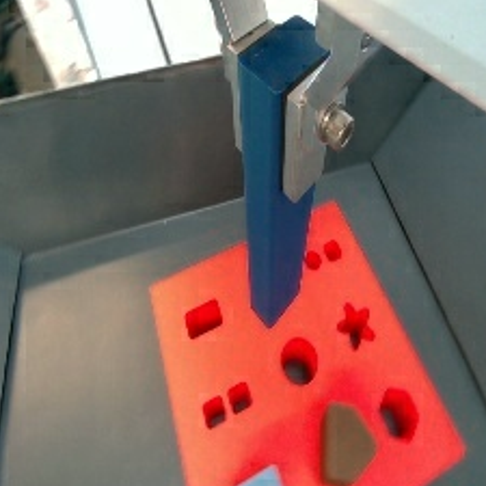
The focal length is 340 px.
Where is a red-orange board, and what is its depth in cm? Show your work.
Position in the image: (240, 409)
Opposite edges: (177, 437), (405, 332)
Span in pixels = sqrt((405 - 177)**2 + (437 - 332)**2) = 251 px
Real span ~ 23.2 cm
Distance = focal length * real span / span in pixels = 340 * 23.2 / 251 = 31.4 cm
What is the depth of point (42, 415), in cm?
34.8
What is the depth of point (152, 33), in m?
0.411
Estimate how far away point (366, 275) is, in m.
0.370
